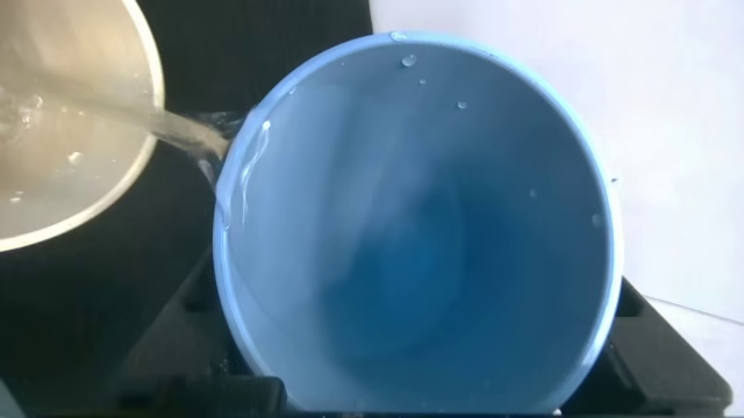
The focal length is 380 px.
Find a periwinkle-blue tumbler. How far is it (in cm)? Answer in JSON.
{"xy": [419, 221], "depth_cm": 12.0}
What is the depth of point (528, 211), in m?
0.10
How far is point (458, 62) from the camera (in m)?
0.08
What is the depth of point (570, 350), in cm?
7.7
